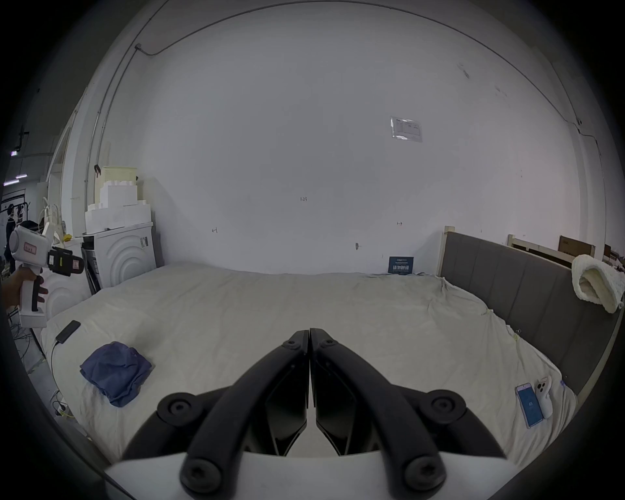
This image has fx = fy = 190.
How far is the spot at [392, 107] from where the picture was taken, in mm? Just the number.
916
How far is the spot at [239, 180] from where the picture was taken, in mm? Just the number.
1113
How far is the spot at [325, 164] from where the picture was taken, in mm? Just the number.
1051
